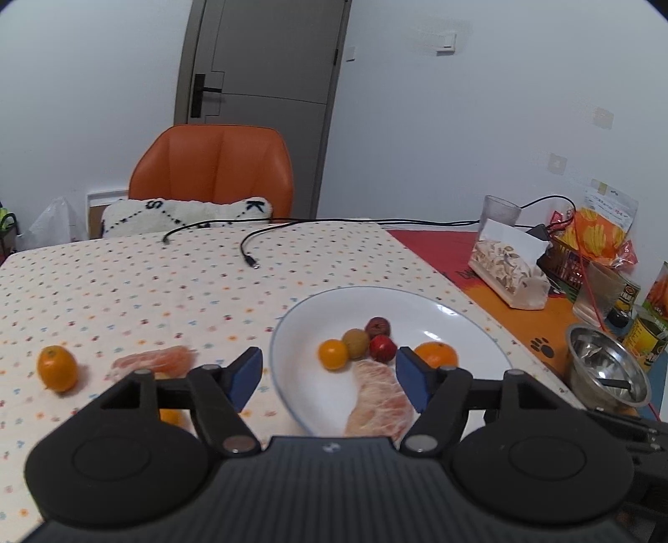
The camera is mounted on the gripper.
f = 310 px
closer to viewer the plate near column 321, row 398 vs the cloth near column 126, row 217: the plate
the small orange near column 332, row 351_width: 0.025 metres
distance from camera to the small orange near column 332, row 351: 0.244 metres
